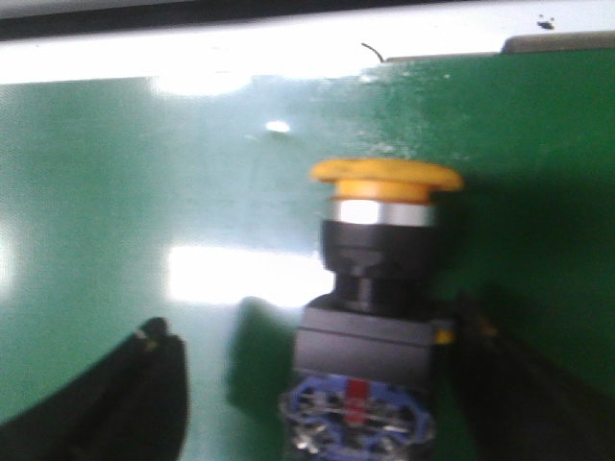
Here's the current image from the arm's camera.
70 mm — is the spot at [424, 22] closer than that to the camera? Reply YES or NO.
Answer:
NO
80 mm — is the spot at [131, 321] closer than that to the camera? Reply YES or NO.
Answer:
NO
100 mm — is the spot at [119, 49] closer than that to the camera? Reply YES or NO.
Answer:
NO
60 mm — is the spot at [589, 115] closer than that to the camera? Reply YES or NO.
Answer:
NO
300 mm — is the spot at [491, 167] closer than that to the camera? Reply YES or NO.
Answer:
YES
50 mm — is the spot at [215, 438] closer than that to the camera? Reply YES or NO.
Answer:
NO
